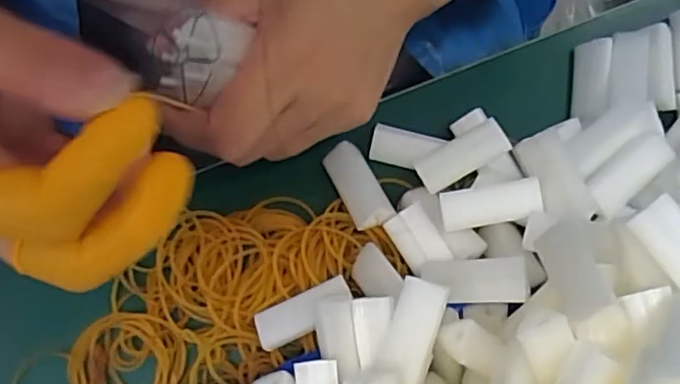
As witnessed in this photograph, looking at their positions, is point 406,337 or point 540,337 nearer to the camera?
point 540,337

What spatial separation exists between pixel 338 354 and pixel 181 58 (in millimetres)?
137

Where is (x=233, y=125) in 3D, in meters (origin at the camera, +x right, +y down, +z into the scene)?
(-0.040, -0.025, 0.235)

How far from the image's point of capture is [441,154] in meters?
0.313

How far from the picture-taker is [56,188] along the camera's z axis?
0.173 meters

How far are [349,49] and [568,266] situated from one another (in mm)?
119

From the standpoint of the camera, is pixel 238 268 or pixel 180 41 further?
pixel 238 268

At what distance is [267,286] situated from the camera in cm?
30.1

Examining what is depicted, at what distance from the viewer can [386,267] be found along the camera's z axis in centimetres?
28.1

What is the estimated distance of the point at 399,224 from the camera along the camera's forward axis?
0.986 ft

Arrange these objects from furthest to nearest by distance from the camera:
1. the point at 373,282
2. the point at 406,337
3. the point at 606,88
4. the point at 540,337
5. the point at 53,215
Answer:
the point at 606,88, the point at 373,282, the point at 406,337, the point at 540,337, the point at 53,215

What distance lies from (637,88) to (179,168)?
0.793ft

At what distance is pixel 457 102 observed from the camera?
0.335 metres

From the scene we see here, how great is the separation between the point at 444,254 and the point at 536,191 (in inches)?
1.99

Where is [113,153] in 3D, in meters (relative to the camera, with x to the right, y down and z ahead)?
(-0.065, -0.011, 0.179)

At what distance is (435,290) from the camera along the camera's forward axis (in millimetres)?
247

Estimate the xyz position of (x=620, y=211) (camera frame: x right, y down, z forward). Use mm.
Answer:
(129, 9, 288)

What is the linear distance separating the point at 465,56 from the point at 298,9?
21.8 cm

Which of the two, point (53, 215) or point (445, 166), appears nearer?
point (53, 215)

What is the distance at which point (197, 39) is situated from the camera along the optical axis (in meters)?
0.241

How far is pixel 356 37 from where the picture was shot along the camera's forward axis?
0.833 ft

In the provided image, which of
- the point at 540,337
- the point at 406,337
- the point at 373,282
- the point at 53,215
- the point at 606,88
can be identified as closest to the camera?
the point at 53,215

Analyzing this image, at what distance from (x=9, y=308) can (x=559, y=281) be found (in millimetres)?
720
